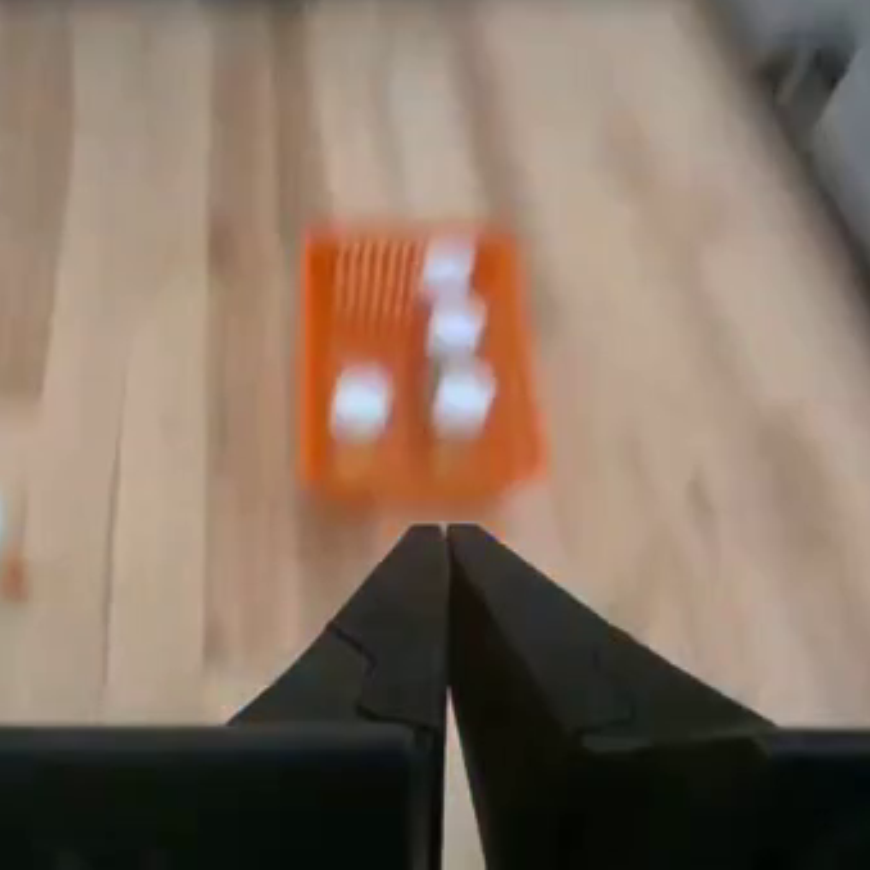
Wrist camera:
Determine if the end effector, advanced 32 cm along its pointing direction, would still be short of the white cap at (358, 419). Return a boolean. false
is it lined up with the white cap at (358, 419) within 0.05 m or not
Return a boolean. false
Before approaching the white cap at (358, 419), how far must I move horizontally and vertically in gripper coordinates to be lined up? left: 1.5 cm and down: 7.8 cm
